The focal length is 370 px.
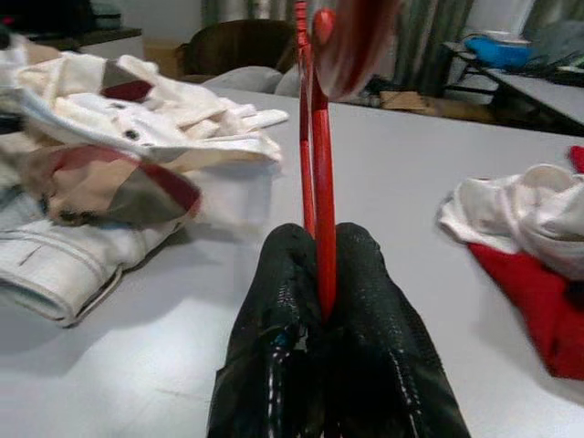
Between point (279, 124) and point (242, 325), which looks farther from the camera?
point (279, 124)

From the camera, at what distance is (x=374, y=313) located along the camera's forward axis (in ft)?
0.199

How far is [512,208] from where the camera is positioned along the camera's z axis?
0.358m

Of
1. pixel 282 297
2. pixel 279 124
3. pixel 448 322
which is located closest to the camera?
pixel 282 297

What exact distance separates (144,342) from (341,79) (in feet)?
0.727

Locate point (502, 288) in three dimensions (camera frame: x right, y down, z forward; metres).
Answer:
(0.178, 0.064, 0.308)

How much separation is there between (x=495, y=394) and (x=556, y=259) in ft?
0.445

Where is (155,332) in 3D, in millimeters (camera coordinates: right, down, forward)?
(-86, 77, 237)

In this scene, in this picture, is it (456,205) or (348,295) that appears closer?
(348,295)

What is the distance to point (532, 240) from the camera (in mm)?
317

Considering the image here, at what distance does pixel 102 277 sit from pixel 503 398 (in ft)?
0.853

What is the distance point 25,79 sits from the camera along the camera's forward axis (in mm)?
260

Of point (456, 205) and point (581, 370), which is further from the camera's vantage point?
point (456, 205)

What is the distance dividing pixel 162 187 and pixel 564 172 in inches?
14.60

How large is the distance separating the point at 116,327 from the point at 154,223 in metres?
0.075

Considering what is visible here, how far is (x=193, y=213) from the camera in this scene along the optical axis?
0.924 feet

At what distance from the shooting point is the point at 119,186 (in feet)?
0.791

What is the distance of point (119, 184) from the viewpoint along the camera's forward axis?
241 mm

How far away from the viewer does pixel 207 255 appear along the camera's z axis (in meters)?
0.308

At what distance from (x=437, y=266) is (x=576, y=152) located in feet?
1.477

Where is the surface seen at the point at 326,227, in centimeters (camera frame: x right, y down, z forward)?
(0.7, 0.3, 7.0)

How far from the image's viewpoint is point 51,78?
0.908ft

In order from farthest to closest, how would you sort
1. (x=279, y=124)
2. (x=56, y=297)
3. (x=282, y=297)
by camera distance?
1. (x=279, y=124)
2. (x=56, y=297)
3. (x=282, y=297)
